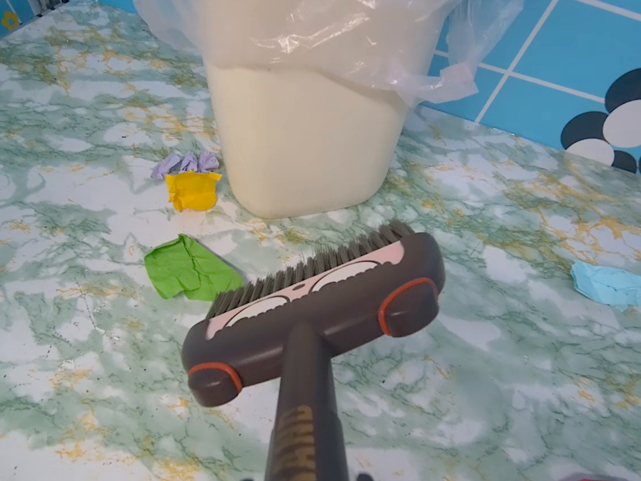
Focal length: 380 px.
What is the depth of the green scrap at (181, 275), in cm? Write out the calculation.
Actual span ~ 6.4 cm
Edge pixels: (156, 289), (217, 257)
Apparent span = sqrt((217 - 156)**2 + (289 - 257)**2) = 69 px
Distance from the camera = focal length * actual span / apparent span = 380 * 6.4 / 69 = 35.2 cm
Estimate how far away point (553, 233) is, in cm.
42.7
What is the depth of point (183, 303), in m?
0.36
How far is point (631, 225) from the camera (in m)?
0.44
